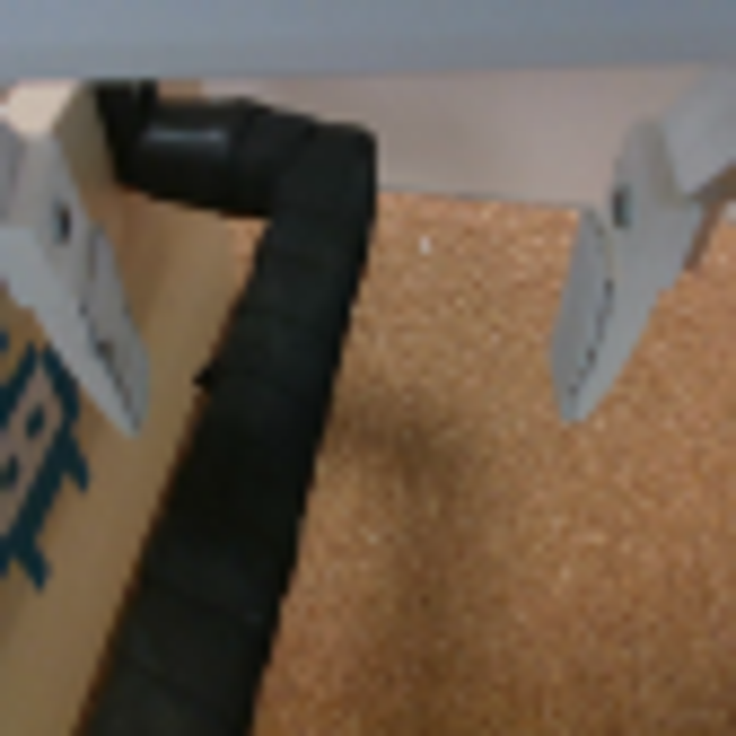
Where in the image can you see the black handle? (258, 416)
